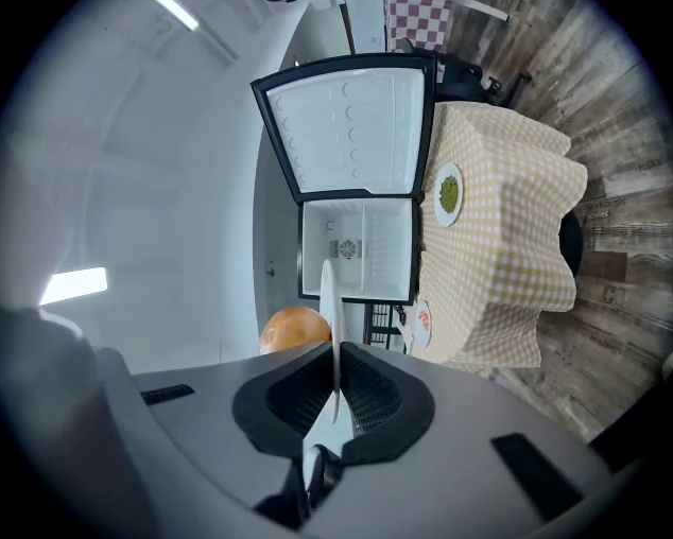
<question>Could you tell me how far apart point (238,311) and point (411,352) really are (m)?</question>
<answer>1.931m.</answer>
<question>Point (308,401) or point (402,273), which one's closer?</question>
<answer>Point (308,401).</answer>
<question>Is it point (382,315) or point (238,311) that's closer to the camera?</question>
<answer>Point (382,315).</answer>
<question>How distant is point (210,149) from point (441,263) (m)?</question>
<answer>2.872m.</answer>
